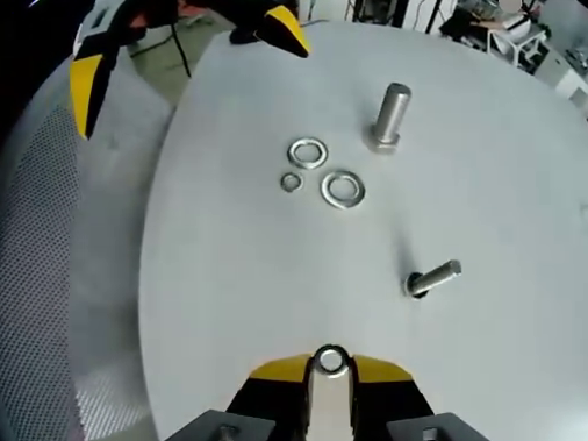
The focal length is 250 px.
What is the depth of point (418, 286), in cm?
15.5
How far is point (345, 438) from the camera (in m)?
0.133
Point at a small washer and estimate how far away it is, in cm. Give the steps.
Location: (302, 142)
Endpoints: (287, 153), (328, 153)
Apparent size = 328 - 287 = 41 px
Actual size ≈ 3.5 cm
Depth = focal length * actual size / apparent size = 250 * 3.5 / 41 = 21.3 cm
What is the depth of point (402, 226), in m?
0.185
